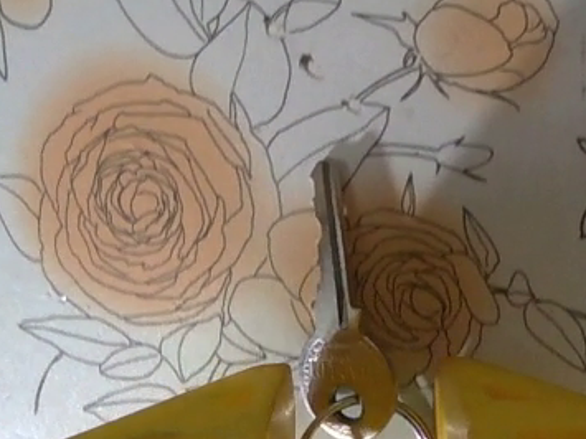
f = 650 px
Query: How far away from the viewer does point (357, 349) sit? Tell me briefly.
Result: Approximately 9.2 cm.
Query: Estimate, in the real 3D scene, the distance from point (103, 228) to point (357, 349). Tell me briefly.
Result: Straight line: 4.5 cm.
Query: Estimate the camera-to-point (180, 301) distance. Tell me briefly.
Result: The depth is 10.4 cm.
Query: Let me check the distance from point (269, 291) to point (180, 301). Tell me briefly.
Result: It's about 1.5 cm.
